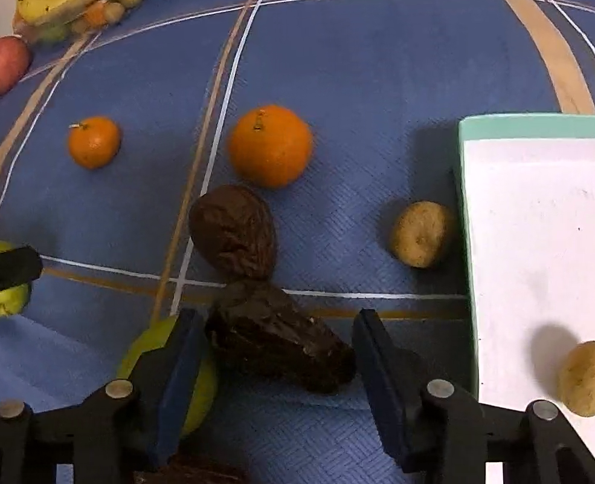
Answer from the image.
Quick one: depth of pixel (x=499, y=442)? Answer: 6.1 centimetres.
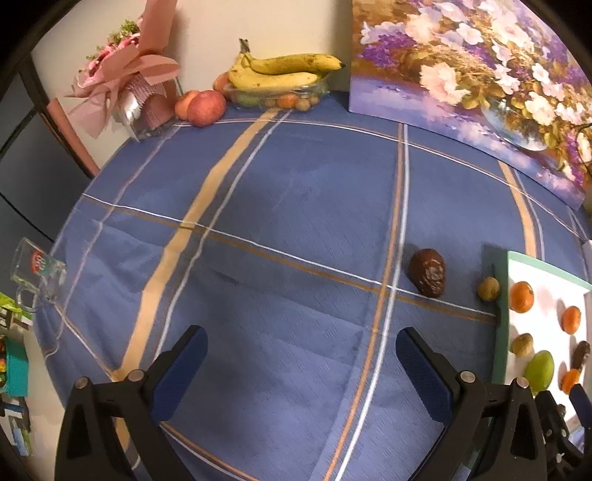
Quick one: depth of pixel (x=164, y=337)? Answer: 18.8 centimetres.
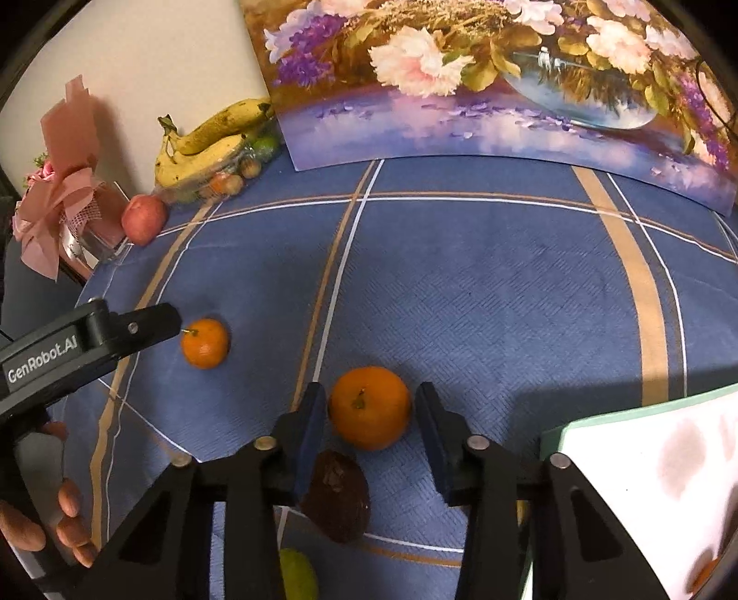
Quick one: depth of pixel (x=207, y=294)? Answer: 21.3 centimetres.
